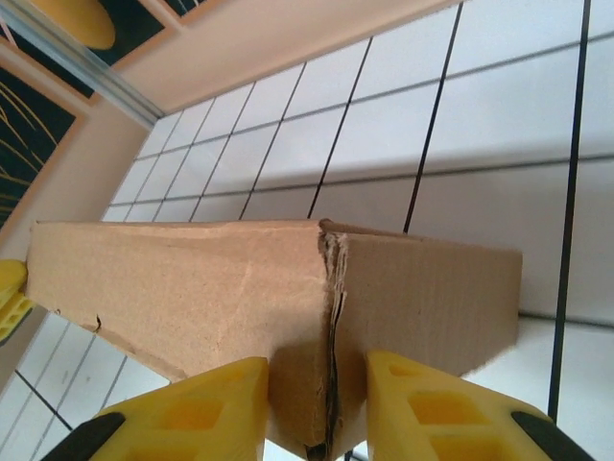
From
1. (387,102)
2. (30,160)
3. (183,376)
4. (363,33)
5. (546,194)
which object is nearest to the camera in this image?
(183,376)

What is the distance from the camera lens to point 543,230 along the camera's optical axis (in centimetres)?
21.9

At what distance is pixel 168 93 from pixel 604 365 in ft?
2.526

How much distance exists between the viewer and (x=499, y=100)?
0.919ft

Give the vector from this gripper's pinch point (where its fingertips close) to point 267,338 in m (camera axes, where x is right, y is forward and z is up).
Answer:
(-0.012, 0.000, 0.009)

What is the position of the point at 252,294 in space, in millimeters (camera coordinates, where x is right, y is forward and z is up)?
(-14, 98, -15)

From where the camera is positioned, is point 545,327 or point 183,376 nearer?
point 183,376

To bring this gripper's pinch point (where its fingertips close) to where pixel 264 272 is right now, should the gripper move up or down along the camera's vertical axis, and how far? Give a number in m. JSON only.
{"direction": "up", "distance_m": 0.025}

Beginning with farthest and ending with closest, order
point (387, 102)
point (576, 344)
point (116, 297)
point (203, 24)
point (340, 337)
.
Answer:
point (203, 24) > point (387, 102) > point (576, 344) > point (116, 297) > point (340, 337)

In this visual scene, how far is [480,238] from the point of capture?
24.0 cm

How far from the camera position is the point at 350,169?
34.4 cm

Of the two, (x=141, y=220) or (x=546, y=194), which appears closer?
(x=546, y=194)

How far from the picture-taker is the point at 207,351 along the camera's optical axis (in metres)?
0.111

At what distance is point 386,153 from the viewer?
326mm

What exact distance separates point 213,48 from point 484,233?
517 mm

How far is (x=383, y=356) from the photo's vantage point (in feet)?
0.282

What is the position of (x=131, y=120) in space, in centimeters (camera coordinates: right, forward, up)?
(-36.6, 78.7, 23.8)

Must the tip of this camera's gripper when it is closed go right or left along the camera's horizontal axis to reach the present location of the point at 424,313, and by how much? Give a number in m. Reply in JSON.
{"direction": "right", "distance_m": 0.034}

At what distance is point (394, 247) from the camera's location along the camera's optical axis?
0.331ft

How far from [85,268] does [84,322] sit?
26mm

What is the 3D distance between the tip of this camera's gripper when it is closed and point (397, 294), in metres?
0.031

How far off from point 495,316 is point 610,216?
93 millimetres

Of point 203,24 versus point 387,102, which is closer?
point 387,102

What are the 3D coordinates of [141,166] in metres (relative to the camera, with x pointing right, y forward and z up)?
(-0.299, 0.684, 0.123)

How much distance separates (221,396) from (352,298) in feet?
0.114

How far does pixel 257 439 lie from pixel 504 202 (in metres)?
0.222

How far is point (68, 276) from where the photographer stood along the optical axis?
0.203 m
